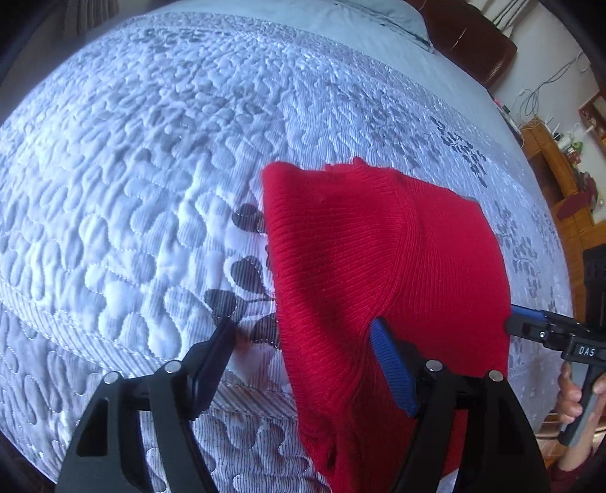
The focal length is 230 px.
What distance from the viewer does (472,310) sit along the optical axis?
144 mm

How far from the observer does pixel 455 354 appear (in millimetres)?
129

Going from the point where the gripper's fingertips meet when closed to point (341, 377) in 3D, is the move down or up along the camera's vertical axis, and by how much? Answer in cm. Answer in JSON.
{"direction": "down", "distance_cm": 2.4}

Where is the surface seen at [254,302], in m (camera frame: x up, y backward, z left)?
(-0.025, -0.129, 0.027)

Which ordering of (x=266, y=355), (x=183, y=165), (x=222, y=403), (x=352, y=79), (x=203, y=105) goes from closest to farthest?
(x=222, y=403) → (x=266, y=355) → (x=183, y=165) → (x=203, y=105) → (x=352, y=79)

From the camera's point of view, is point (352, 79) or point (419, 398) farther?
point (352, 79)

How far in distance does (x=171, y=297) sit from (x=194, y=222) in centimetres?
4.8

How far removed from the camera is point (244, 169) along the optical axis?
16.2cm

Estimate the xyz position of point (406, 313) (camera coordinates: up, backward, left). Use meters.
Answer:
(-0.034, -0.129, -0.064)

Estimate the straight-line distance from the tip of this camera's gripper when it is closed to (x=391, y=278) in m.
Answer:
0.06

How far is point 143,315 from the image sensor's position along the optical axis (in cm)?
10.2

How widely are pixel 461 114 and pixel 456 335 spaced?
669 mm

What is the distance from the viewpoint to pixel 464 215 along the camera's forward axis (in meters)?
0.20

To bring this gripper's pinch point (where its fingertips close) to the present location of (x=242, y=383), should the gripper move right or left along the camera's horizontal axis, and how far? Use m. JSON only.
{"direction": "left", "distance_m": 0.032}

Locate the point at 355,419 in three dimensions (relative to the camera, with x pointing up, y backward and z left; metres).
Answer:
(-0.083, -0.096, -0.027)

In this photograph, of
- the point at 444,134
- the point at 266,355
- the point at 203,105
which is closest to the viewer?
the point at 266,355

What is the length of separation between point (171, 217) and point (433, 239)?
0.615 ft

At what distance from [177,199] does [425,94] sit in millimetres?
602

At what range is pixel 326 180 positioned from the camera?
155mm

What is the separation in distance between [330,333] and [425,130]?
403 millimetres

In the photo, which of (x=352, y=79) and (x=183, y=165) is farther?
(x=352, y=79)

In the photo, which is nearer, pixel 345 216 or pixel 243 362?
pixel 243 362

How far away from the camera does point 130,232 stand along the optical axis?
113 millimetres

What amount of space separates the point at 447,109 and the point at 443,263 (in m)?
0.56

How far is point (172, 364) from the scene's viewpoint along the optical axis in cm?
6.9

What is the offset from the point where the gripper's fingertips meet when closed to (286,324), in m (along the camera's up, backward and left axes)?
(0.000, 0.013, 0.008)

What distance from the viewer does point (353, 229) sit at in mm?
142
